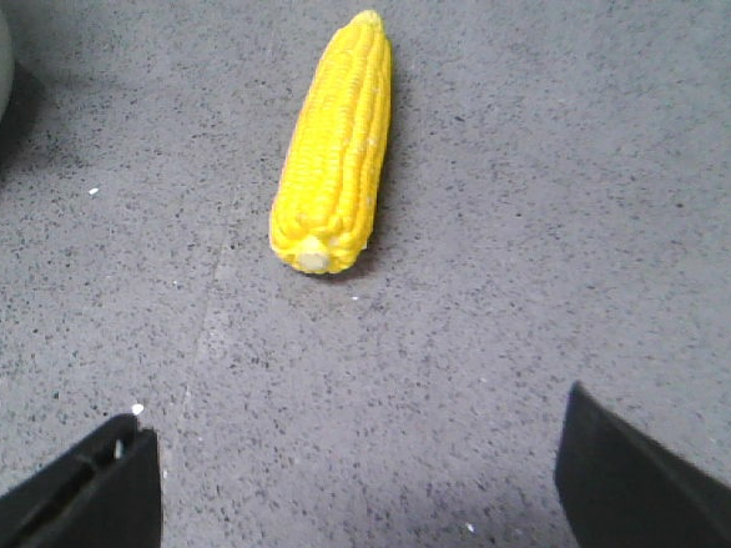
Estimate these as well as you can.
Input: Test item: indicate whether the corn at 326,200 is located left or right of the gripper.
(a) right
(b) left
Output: b
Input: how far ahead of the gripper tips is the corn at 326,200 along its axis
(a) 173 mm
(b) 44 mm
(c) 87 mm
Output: a
